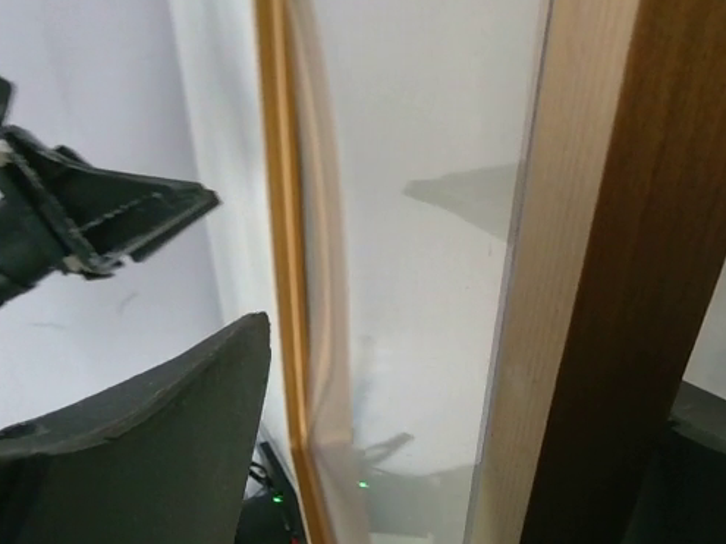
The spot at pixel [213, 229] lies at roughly 76.9 cm from the camera.
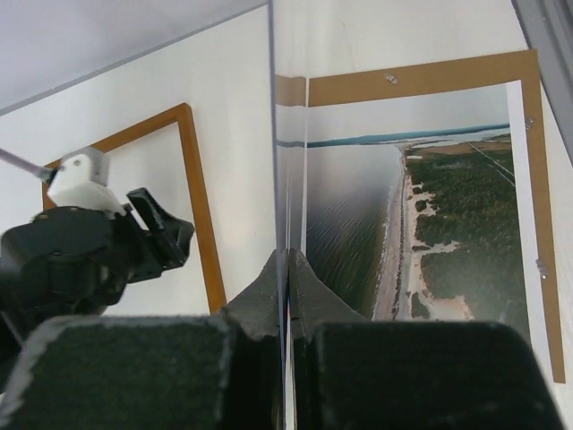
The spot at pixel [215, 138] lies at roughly 57.7 cm from the camera.
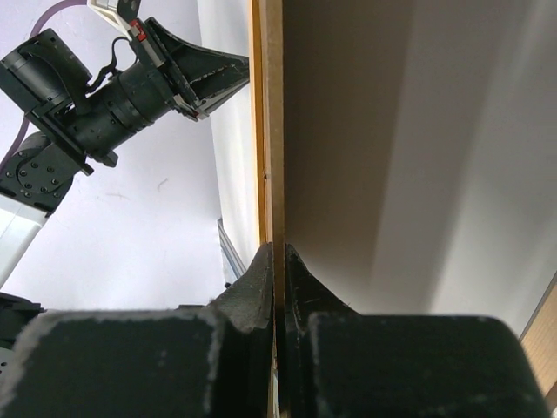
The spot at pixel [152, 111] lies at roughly 36.5 cm from the camera.
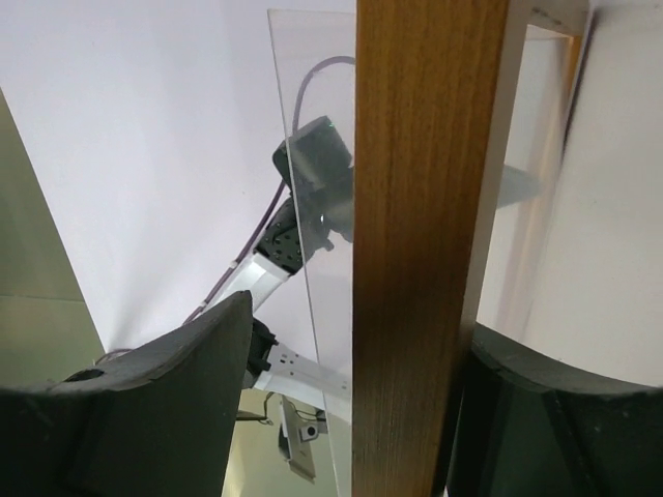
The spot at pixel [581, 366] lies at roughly 27.0 cm from the camera.
